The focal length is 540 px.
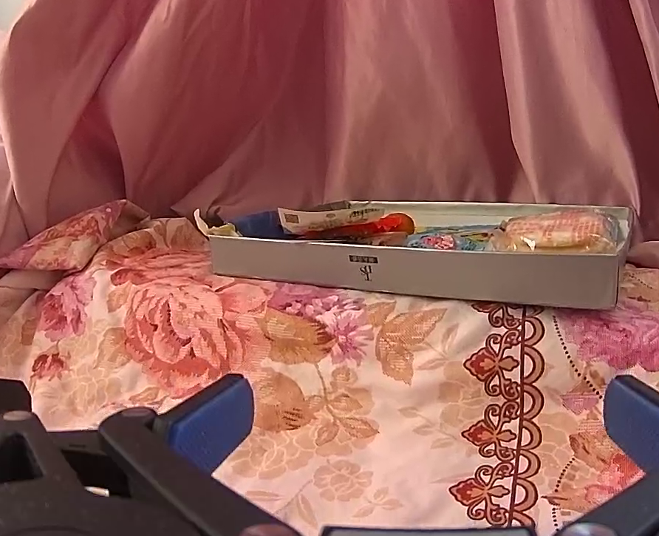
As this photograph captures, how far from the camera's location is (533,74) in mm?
522

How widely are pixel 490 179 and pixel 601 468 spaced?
427 mm

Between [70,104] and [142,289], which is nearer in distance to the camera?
[142,289]

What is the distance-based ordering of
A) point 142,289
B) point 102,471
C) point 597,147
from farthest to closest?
point 597,147, point 142,289, point 102,471

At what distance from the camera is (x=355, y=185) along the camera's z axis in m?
0.687

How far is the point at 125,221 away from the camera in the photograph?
0.617 meters

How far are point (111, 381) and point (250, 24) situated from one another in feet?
1.601

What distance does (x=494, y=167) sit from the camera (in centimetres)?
63.8

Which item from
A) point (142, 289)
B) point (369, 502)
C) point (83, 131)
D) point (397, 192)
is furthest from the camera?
point (397, 192)

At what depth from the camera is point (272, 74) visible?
0.756 metres

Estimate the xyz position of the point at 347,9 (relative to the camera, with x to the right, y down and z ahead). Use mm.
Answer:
(13, -307, 603)

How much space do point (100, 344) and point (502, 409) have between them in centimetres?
34.0

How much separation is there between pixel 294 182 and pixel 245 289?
332 millimetres

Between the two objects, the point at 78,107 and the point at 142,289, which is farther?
the point at 78,107

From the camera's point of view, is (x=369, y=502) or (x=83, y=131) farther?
(x=83, y=131)

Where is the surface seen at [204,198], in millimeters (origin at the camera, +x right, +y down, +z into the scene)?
(-160, -85, 677)

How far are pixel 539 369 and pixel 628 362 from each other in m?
0.058

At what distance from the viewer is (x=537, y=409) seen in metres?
0.327

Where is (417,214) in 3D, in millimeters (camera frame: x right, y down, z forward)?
(104, -64, 640)

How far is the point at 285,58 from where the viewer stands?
2.477 feet

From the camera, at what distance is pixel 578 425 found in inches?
12.23

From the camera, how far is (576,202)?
55.5cm

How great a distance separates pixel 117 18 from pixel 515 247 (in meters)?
0.556
